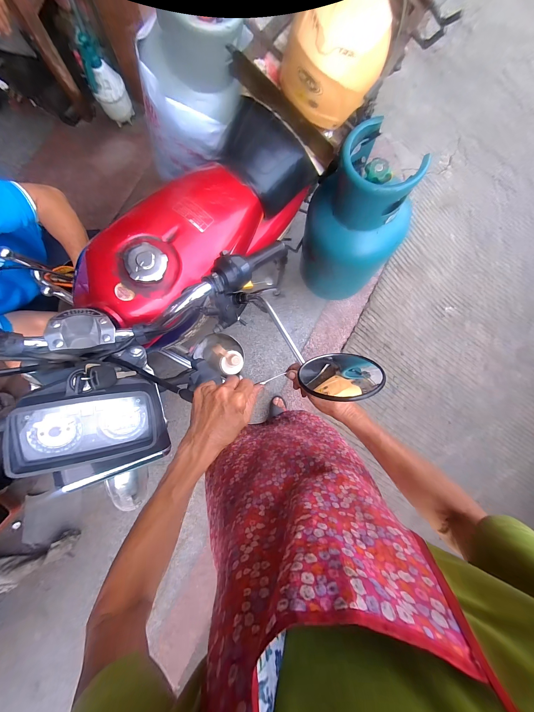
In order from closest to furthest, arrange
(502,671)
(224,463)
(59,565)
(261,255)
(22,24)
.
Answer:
(502,671) → (261,255) → (224,463) → (22,24) → (59,565)

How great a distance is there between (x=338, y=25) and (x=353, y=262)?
50.3 cm

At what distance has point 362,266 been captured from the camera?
2.782ft

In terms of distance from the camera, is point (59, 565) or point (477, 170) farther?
point (477, 170)

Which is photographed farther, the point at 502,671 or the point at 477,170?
the point at 477,170

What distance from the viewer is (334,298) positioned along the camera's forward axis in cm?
110.2

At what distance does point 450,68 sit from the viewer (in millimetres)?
1449

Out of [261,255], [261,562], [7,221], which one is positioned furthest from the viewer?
[7,221]

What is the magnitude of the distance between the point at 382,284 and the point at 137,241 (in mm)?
1259

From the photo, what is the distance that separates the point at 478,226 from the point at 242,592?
1993 millimetres

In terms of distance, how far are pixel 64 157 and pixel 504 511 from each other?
305.5 centimetres

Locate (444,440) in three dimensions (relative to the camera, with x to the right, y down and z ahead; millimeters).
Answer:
(1075, 515, 1506)

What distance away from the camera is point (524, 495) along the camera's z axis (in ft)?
4.798

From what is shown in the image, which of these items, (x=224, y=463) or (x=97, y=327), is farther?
(x=224, y=463)

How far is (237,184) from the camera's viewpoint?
22.44 inches

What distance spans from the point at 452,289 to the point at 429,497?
1.554m

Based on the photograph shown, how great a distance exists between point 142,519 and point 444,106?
2361mm

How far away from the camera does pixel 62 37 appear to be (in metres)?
1.055

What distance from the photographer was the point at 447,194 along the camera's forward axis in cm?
139.3

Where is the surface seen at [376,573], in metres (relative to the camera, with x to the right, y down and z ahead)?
(0.084, 0.166, 0.189)

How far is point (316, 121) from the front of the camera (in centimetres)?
56.7

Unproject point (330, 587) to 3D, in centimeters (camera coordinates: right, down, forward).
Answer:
(4.2, 15.3, 16.4)

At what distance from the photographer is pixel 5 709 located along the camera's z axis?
3.410ft
